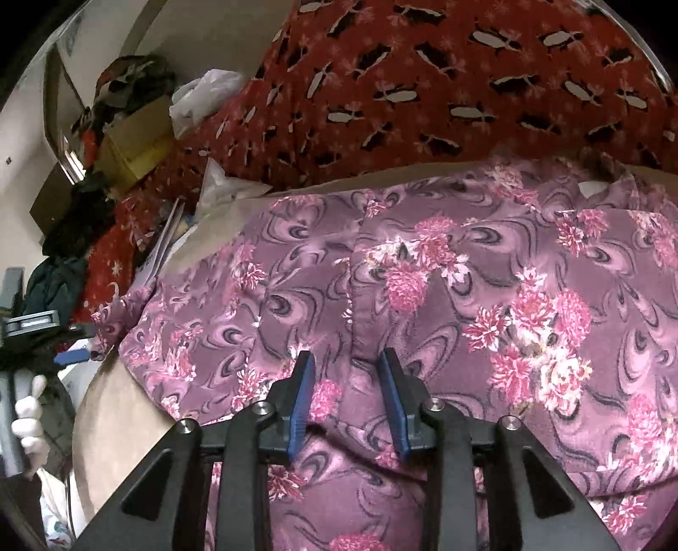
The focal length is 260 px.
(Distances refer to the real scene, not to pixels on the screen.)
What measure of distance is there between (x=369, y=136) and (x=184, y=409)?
0.34 metres

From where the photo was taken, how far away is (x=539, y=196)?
4.50 inches

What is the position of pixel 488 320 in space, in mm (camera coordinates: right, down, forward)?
(59, 13, 94)

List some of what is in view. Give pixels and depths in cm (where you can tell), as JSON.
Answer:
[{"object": "red patterned blanket", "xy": [423, 84], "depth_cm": 21.3}, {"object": "cardboard box", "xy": [136, 144]}]

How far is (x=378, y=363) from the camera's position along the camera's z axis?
0.11m

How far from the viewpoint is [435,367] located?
3.81 inches

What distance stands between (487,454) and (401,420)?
31 mm

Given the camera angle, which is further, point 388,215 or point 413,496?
point 388,215

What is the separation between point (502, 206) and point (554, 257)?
45mm

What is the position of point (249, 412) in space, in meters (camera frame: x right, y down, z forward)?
(-0.029, 0.039, 0.073)

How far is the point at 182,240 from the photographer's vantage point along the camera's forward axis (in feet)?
1.45

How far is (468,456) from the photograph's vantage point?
2.05 inches

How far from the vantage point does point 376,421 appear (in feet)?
0.29

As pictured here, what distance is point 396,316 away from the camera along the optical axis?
0.12m

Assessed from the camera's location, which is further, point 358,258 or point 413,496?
point 358,258

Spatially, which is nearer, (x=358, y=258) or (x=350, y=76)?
(x=358, y=258)

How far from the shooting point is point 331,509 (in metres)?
0.07

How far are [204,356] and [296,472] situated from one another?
0.10 m
